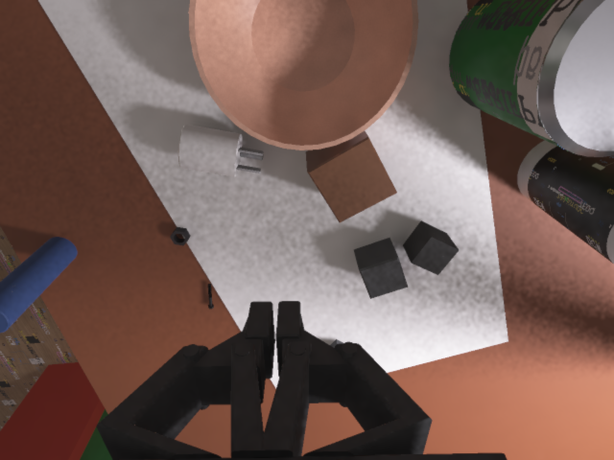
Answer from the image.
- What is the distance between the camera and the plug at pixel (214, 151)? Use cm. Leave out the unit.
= 24.1
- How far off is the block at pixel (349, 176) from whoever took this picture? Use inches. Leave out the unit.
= 9.2
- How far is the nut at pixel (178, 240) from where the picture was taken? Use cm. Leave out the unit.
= 30.1
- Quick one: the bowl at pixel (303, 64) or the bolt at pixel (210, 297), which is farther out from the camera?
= bolt
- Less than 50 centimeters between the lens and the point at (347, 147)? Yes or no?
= Yes
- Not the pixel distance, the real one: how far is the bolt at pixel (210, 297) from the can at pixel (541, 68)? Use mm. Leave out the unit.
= 285
